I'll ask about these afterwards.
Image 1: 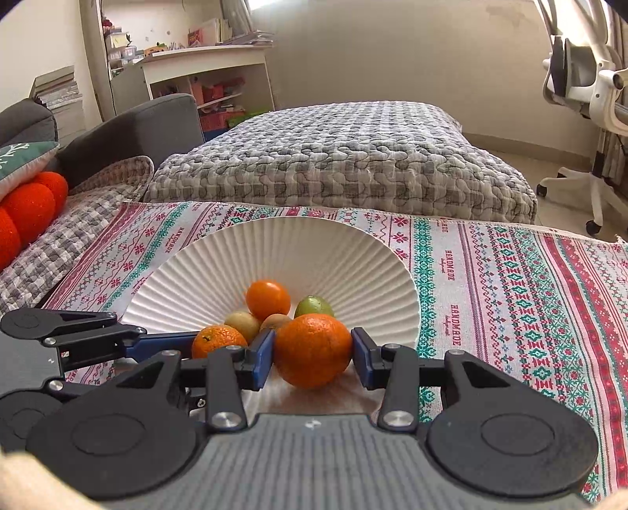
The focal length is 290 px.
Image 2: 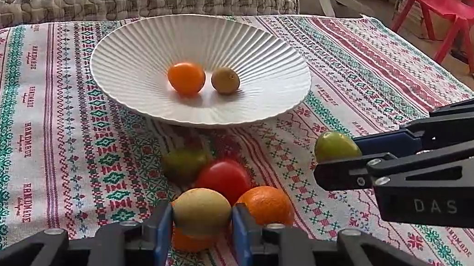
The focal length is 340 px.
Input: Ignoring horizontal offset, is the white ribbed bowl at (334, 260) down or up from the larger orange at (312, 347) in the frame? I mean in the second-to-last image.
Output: Up
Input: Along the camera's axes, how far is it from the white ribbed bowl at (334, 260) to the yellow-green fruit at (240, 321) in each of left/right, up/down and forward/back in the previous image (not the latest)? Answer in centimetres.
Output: Left: 6.5 centimetres; down: 4.1 centimetres; back: 4.1 centimetres
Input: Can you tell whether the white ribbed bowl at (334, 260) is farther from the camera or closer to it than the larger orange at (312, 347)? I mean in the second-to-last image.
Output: Farther
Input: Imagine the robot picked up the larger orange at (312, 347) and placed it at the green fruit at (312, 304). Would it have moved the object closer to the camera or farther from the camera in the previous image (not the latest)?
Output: Farther
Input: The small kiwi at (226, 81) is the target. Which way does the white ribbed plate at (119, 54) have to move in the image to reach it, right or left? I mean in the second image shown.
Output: Right
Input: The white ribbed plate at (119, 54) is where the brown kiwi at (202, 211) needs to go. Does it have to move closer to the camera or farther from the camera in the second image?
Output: Farther
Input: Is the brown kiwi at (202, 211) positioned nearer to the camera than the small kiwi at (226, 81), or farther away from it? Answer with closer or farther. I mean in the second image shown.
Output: Closer
